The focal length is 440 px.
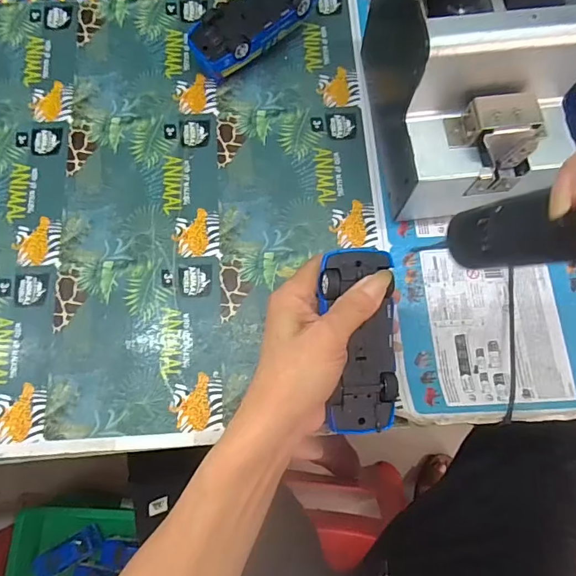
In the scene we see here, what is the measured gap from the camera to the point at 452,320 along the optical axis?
1.227 ft

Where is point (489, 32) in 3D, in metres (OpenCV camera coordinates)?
(0.126, -0.160, 0.271)

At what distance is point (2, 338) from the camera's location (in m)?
0.37

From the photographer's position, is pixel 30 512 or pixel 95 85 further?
pixel 30 512

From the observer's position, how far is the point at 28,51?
0.43 metres

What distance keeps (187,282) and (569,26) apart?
0.33 meters

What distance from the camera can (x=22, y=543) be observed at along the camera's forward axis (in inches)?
34.73

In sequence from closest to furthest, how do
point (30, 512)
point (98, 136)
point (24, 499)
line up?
point (98, 136), point (30, 512), point (24, 499)

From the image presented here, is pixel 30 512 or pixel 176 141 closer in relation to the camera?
pixel 176 141

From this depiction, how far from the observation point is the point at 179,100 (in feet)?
1.38

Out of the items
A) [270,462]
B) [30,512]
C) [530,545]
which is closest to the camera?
[270,462]

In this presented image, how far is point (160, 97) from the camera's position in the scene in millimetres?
423

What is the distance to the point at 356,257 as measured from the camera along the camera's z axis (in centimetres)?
31.2

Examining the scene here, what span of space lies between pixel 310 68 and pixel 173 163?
0.17m

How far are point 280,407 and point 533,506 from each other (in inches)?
15.53

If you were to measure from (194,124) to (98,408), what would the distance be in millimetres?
268

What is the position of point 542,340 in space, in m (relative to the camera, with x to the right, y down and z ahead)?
(0.211, 0.043, 0.370)

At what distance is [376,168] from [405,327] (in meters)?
0.15

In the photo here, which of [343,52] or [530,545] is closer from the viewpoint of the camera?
[343,52]

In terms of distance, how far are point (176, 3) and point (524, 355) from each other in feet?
1.57

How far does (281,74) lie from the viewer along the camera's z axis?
0.43 m

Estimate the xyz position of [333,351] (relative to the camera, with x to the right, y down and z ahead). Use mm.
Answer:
(28, 39, 276)

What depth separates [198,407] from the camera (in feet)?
1.17
